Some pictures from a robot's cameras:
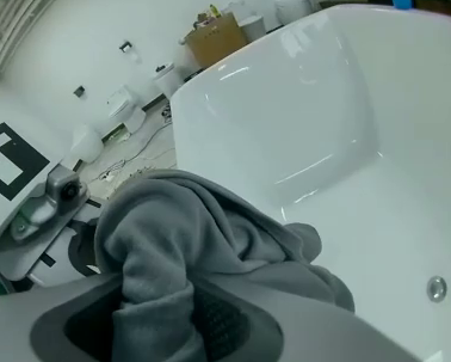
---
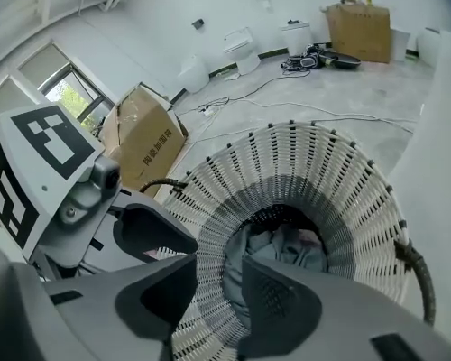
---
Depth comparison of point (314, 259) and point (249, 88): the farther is point (249, 88).
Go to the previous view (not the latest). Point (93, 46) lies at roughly 6.0 feet from the camera.
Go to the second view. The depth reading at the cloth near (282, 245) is 1.0 feet.
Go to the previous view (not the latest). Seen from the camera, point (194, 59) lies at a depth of 8.2 feet.
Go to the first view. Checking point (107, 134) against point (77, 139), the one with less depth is point (77, 139).
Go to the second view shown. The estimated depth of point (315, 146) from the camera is 0.7 feet.
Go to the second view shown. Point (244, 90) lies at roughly 4.4 feet from the camera.
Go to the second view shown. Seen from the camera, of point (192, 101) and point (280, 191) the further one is point (192, 101).
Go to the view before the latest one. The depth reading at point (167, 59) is 7.8 feet.
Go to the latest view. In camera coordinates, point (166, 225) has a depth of 0.5 feet.
